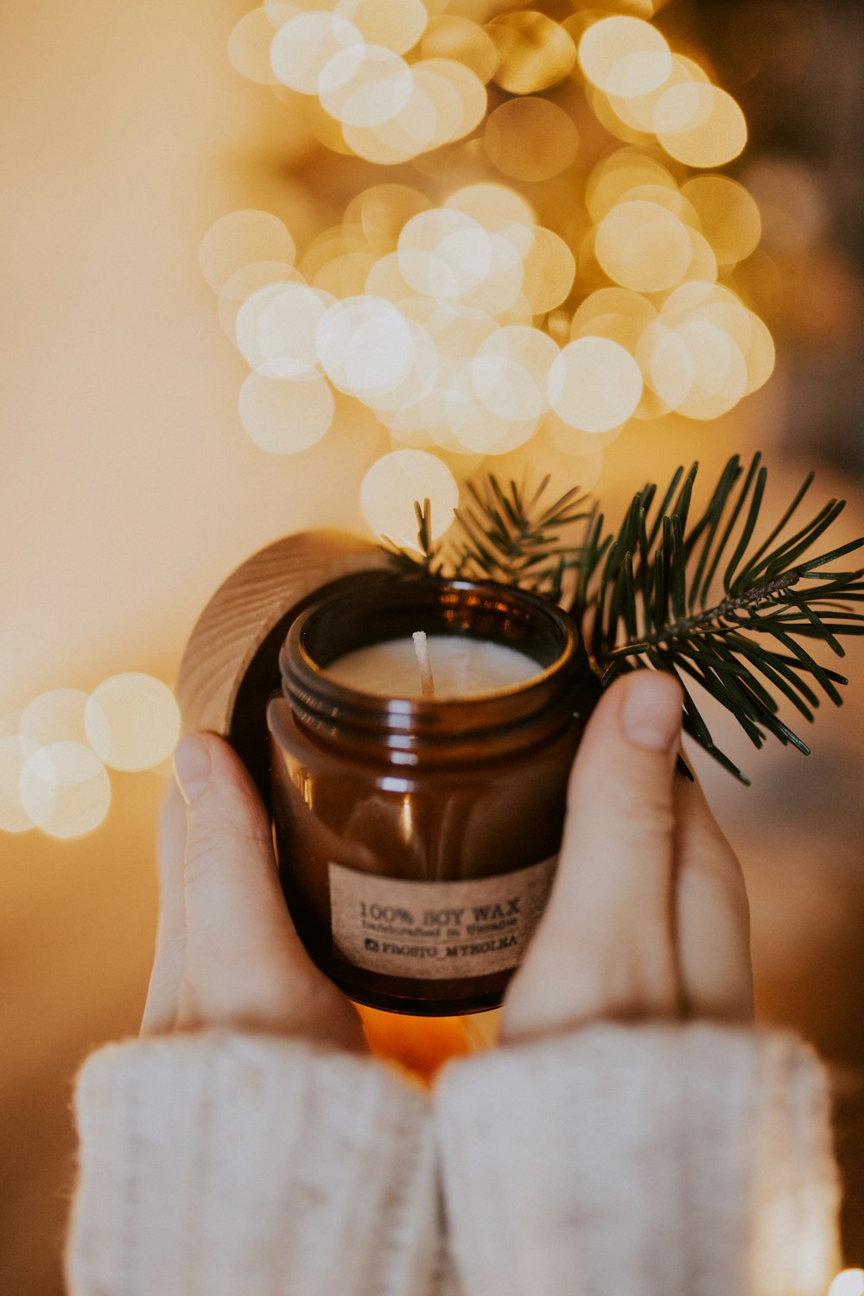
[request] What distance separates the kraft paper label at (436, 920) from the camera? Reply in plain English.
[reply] Measured from the camera, the kraft paper label at (436, 920) is 25.0 centimeters away.
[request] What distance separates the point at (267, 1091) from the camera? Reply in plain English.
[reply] Measured from the camera, the point at (267, 1091) is 22.9 centimeters away.
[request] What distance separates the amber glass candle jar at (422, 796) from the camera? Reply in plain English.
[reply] Measured from the camera, the amber glass candle jar at (422, 796) is 24.2 centimeters away.
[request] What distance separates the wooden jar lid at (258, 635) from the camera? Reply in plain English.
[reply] Measured from the camera, the wooden jar lid at (258, 635) is 28.2 centimeters away.
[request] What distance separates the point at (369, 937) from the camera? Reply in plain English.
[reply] Measured from the camera, the point at (369, 937) is 25.7 centimeters away.
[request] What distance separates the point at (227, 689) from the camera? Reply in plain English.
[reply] Measured from the camera, the point at (227, 689) is 28.2 centimeters away.
